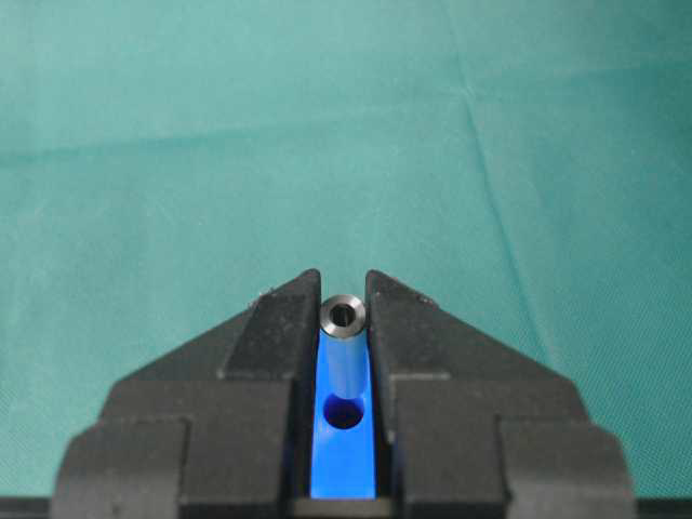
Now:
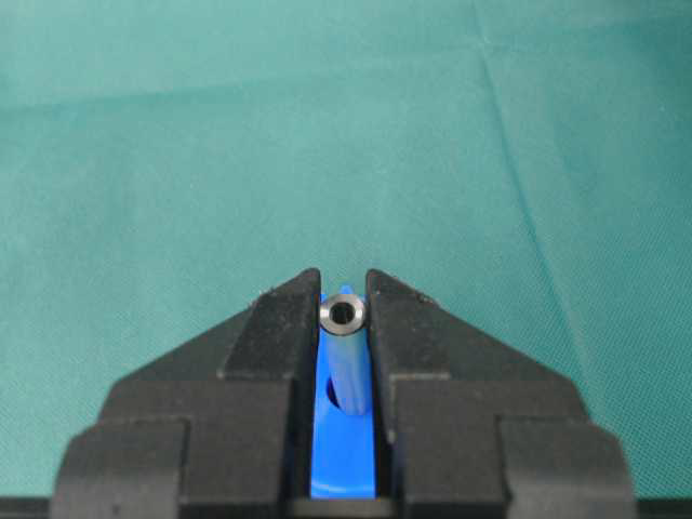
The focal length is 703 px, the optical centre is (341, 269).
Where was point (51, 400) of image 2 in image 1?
[70, 422]
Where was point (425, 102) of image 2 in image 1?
[414, 146]
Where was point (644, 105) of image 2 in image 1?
[616, 148]
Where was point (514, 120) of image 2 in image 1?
[495, 162]
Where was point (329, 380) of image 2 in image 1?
[327, 398]
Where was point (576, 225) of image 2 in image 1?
[553, 259]
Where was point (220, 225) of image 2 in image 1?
[225, 260]
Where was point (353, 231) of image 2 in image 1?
[347, 266]
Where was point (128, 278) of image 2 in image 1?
[140, 309]
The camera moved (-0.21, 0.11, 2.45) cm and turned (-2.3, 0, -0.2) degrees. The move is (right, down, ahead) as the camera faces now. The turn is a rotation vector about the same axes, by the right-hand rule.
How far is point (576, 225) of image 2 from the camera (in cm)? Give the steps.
Same point in image 1: (553, 259)
Lens distortion: small
Corrected for the turn = (553, 259) rotated by (2.3, 0, 0.2) degrees = (553, 231)
Parallax in x = 553 - 576 = -23 px
Pixels from centre = 553 - 341 = 212 px
Depth = (focal length × move right - pixels from centre × move ahead) / parallax = (703 × (-0.21) - 212 × 2.45) / (-23) = (-147.63 - 519.4) / (-23) = -667.03 / (-23) = 29.0 cm
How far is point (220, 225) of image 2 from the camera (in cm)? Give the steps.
Same point in image 1: (225, 260)
Lens distortion: small
Corrected for the turn = (225, 260) rotated by (2.3, 0, 0.2) degrees = (225, 231)
Parallax in y = 231 - 225 = 6 px, too small to triangulate
Depth ≈ 28.5 cm
